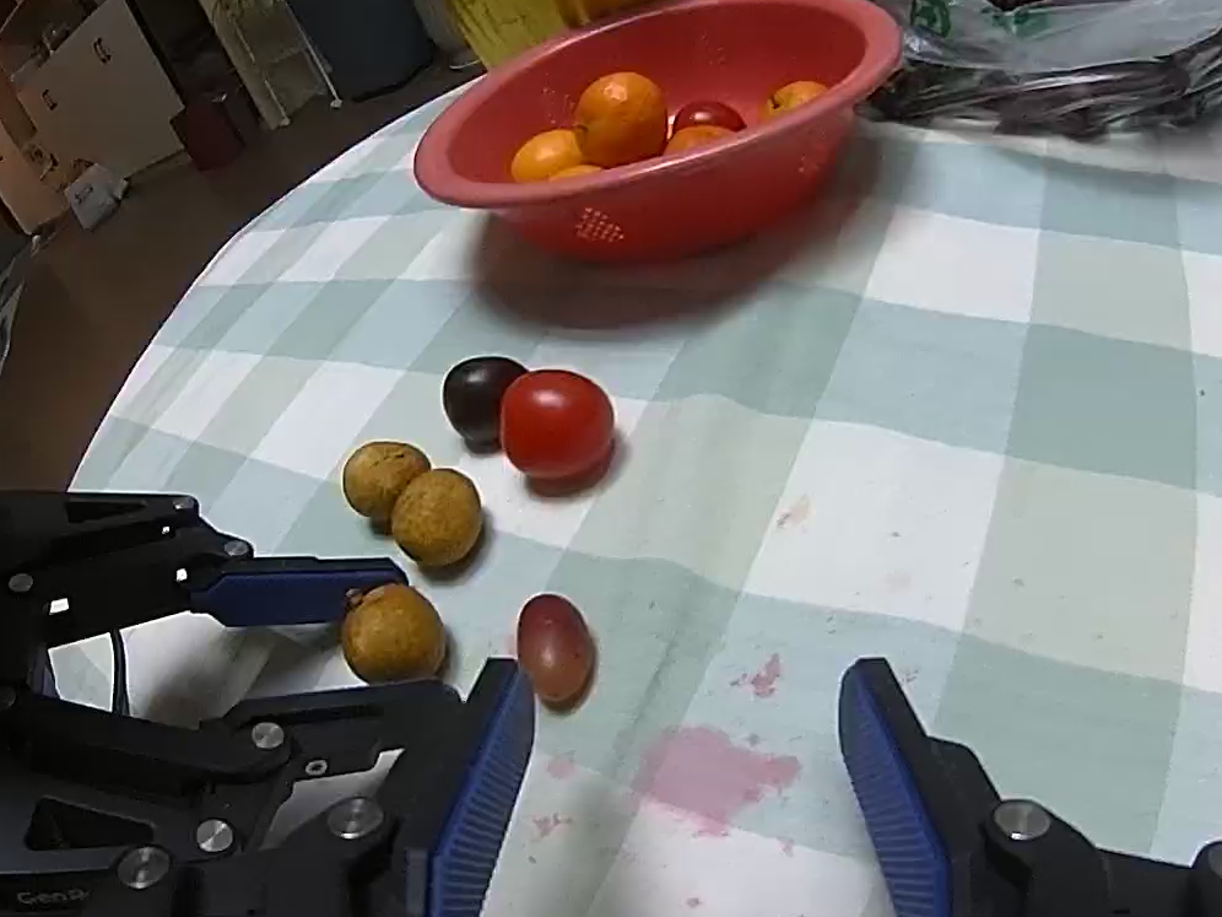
Operator: How far should the jaws open to grab the small red tomato at pixel (558, 422)? Round it.
Robot: roughly 3 cm
